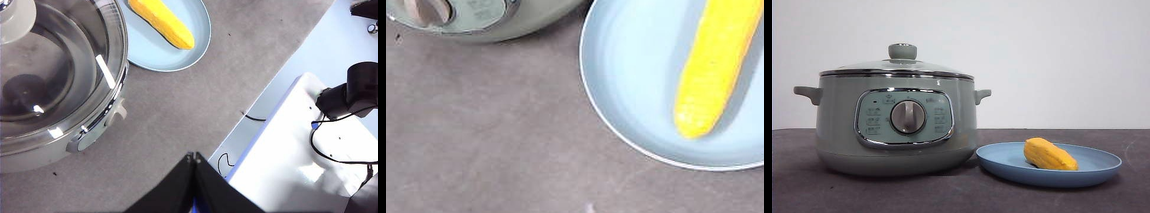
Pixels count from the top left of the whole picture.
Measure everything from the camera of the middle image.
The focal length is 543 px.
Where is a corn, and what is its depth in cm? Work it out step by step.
Pixel: (721, 50)
Endpoints: (693, 43), (742, 59)
Apparent size = sqrt((742 - 693)**2 + (59 - 43)**2) = 52 px
Actual size ~ 3.5 cm
Depth = focal length * actual size / apparent size = 543 * 3.5 / 52 = 36.5 cm
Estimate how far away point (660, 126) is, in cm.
38.8
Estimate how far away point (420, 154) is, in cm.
43.6
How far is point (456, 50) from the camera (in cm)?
46.9
